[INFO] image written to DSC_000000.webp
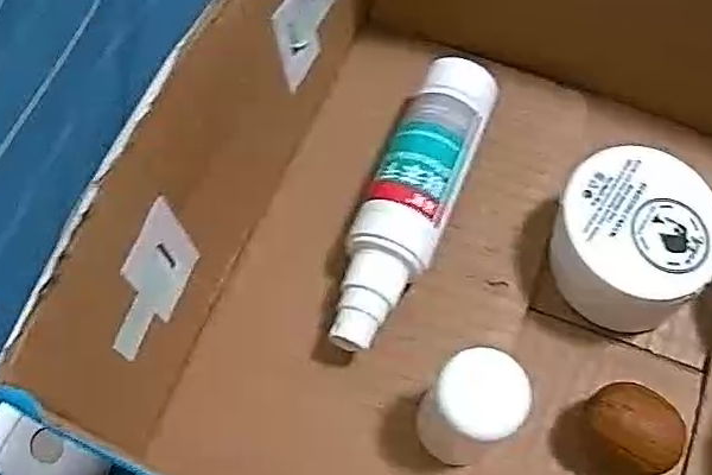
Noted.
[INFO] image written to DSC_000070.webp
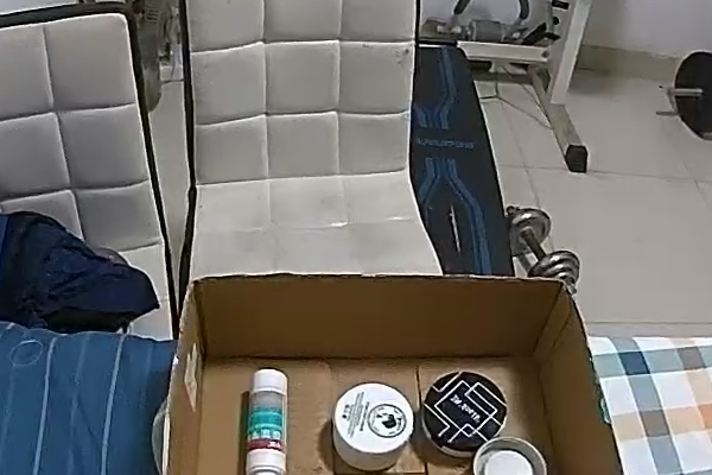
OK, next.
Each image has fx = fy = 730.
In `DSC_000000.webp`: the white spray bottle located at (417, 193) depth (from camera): 27.3 cm
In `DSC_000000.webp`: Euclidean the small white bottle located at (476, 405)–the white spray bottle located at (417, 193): 8.9 cm
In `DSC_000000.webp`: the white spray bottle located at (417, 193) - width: 3.4 cm
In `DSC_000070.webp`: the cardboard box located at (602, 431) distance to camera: 54.5 cm
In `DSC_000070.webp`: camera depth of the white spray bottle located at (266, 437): 60.5 cm
